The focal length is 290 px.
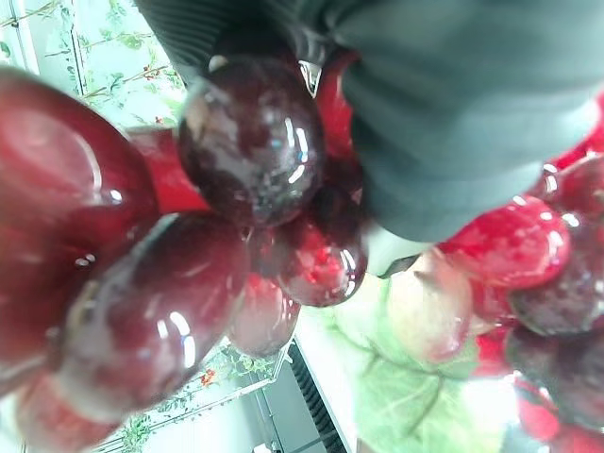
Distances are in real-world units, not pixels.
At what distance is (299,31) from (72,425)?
0.289 ft

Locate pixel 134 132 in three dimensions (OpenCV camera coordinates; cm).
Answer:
(-4.3, -2.7, 7.3)

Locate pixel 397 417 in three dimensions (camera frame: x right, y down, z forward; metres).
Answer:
(0.037, 0.073, 0.124)

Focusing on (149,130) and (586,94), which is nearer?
(586,94)

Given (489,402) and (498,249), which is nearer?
(498,249)

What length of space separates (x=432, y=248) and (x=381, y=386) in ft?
0.242

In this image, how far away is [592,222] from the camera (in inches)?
2.99

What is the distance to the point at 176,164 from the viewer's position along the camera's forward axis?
6.9 cm

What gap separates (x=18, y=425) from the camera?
52 mm

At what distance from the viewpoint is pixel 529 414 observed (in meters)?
0.094

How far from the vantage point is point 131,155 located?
63 mm

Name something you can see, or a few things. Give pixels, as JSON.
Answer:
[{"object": "grapes", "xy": [246, 142]}]

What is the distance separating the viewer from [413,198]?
2.30 inches

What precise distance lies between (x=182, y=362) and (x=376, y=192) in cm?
5.0

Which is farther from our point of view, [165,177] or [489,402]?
[489,402]

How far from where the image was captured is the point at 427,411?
0.119 metres

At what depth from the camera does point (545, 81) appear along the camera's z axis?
39 mm

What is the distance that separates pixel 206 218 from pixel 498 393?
0.355 feet
